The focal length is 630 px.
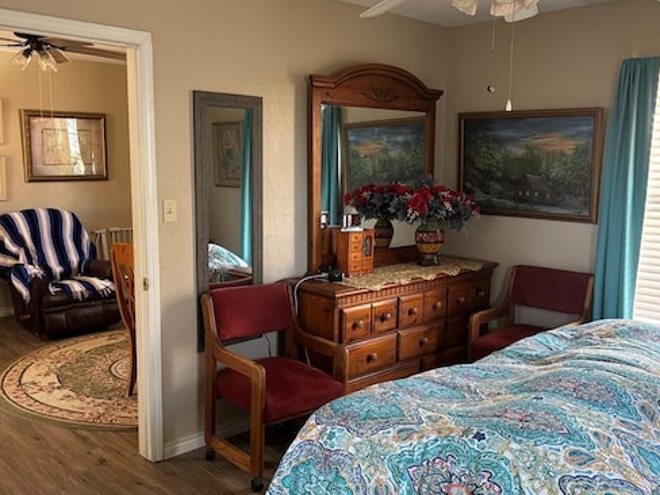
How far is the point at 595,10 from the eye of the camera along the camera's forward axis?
3.89 meters

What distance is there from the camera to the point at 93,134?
660cm

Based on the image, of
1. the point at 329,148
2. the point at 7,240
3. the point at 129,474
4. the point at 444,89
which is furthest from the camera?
the point at 7,240

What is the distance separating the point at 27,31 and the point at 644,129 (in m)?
3.27

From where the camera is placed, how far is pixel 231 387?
317 cm

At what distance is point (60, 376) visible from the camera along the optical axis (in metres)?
4.51

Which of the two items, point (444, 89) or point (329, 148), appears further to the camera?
point (444, 89)

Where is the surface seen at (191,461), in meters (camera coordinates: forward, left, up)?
(3.32, 0.73, -1.13)

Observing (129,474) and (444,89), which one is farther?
(444,89)

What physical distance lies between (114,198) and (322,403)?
4.48 m

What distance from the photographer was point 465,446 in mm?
1788

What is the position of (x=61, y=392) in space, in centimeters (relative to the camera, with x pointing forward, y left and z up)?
(421, 181, -98)

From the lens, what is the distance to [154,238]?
123 inches

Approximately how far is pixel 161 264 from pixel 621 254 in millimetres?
2670

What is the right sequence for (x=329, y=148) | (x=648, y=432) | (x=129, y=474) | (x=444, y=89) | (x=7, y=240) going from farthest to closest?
(x=7, y=240) > (x=444, y=89) > (x=329, y=148) > (x=129, y=474) > (x=648, y=432)

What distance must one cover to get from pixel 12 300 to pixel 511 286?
446 centimetres

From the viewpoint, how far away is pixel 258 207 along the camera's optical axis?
356 cm

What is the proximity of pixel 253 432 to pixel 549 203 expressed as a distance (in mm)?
2455

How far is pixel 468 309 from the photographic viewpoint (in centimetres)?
433

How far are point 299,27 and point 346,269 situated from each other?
143cm

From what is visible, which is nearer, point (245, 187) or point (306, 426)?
point (306, 426)

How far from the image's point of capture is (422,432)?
1880 mm

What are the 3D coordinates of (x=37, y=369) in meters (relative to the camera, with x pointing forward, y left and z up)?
(4.64, 2.17, -0.91)
